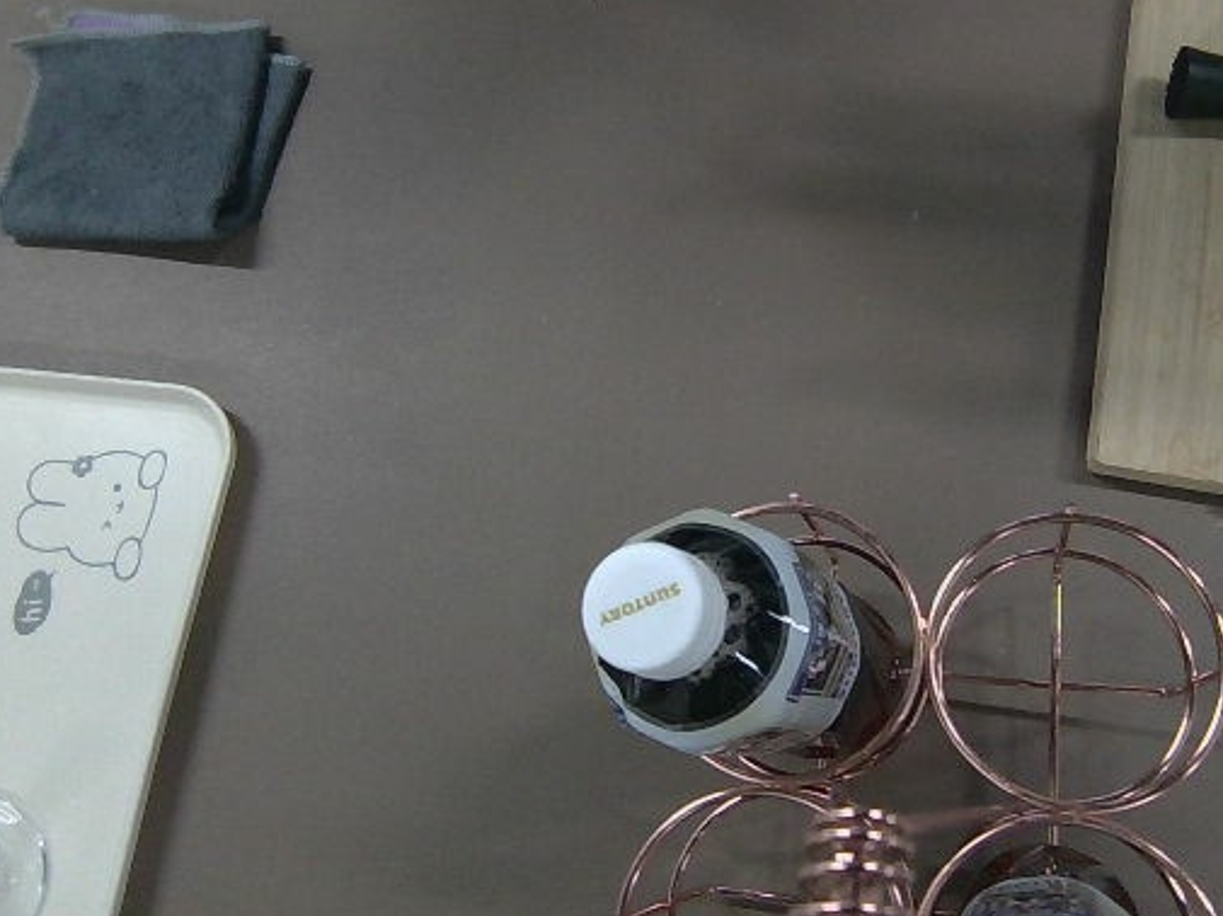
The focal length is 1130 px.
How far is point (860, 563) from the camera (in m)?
0.486
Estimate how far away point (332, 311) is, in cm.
53.4
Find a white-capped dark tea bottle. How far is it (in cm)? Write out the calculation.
Position in the image: (773, 657)
Opposite edges: (737, 749), (745, 521)
Apparent size = √((745 − 737)² + (749 − 521)²) = 228 px
Physical size ≈ 6.7 cm
Distance from the camera = focal length × physical size ÷ apparent size = 1130 × 6.7 ÷ 228 = 33.2 cm
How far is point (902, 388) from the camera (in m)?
0.508
